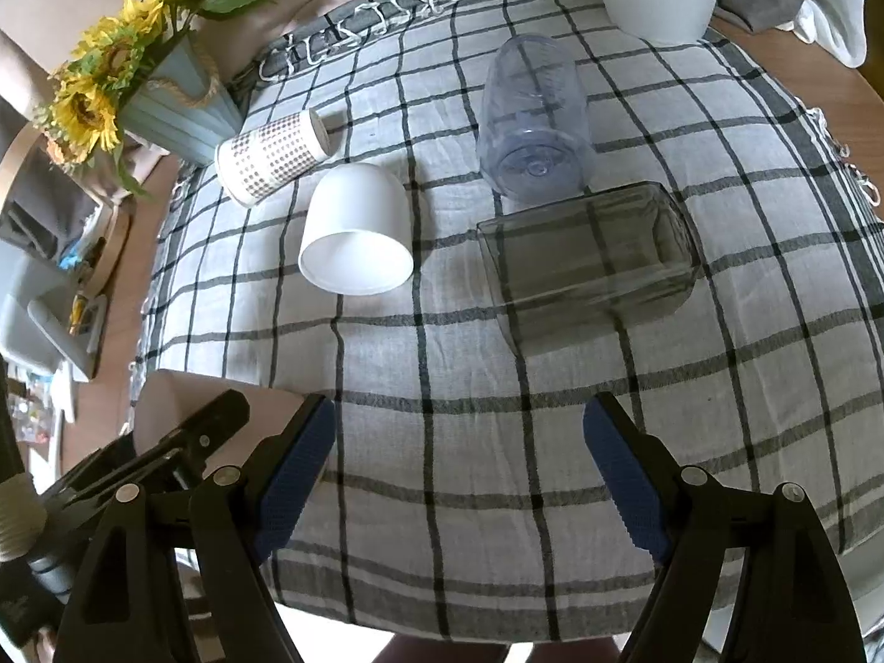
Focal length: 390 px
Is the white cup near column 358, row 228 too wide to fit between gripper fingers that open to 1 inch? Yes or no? Yes
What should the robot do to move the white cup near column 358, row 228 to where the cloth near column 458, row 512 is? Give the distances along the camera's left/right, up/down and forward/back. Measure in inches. 2.0 inches to the right, then 5.8 inches down, then 0.4 inches back
